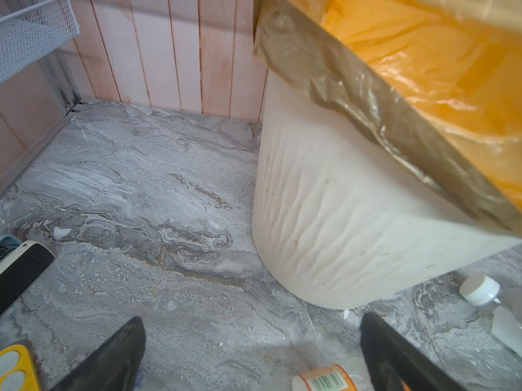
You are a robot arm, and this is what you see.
- Which way must the camera pan, left or right, for the bottle seen at (342, 376) to leave the frame without ever passing the middle?
a) right
b) left
- b
- Spin the picture half a turn in its own plane. Which side of the bottle seen at (342, 376) is the yellow calculator seen at (5, 372) on then, left or right?
a) right
b) left
- a
